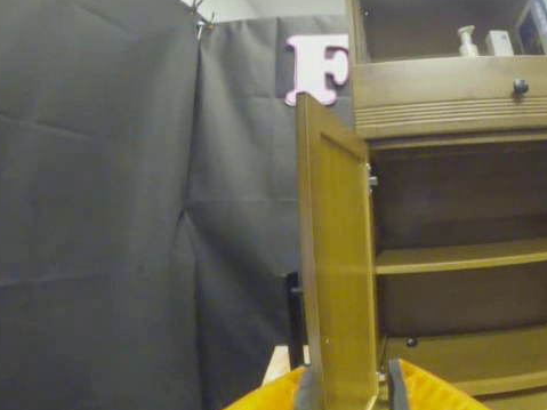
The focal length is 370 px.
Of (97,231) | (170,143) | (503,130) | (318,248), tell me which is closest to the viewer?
(318,248)

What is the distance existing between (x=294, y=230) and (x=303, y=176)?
2.908ft

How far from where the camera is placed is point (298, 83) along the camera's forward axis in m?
1.283

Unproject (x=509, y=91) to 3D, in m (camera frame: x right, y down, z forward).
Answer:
(0.392, -0.218, 0.494)

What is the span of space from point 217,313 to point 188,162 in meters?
0.586

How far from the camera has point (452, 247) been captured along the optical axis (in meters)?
0.711

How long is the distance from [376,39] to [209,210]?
0.816 meters

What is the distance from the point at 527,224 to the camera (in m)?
0.762

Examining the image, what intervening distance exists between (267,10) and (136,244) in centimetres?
259.2

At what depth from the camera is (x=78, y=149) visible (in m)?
0.825

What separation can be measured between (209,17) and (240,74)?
423 mm

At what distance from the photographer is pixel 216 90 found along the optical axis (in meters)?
1.299

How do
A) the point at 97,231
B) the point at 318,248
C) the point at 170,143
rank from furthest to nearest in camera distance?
the point at 170,143 → the point at 97,231 → the point at 318,248

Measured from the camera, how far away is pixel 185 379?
99.8 centimetres

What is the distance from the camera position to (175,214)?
1.132 m

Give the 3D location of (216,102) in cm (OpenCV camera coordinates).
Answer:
(-22.1, -42.2, 128.9)

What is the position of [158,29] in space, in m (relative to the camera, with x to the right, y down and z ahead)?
(-0.446, -0.694, 1.129)

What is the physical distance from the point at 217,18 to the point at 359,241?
1.422 m

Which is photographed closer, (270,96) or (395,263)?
(395,263)

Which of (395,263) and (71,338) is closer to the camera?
(395,263)

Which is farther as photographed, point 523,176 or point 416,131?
point 523,176

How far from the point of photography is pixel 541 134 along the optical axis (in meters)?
0.480

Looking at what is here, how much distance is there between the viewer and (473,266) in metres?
0.522
